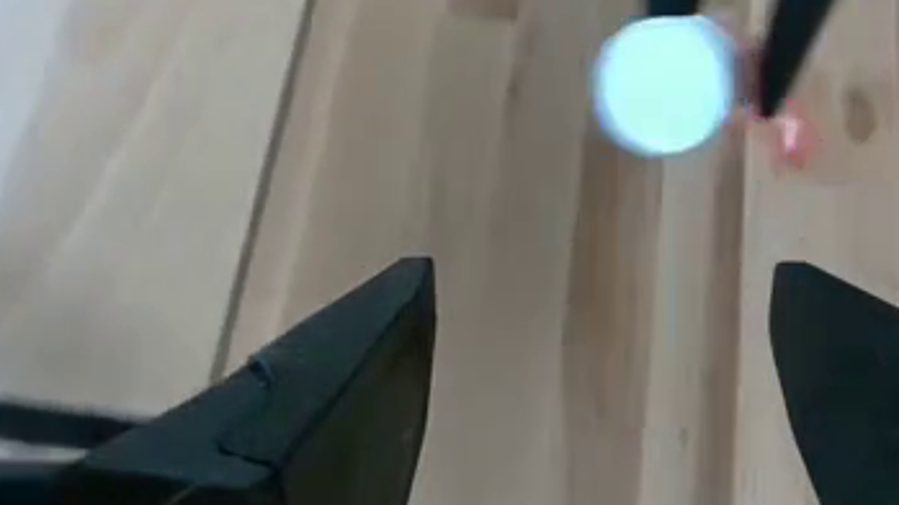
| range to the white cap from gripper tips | 0.064 m |
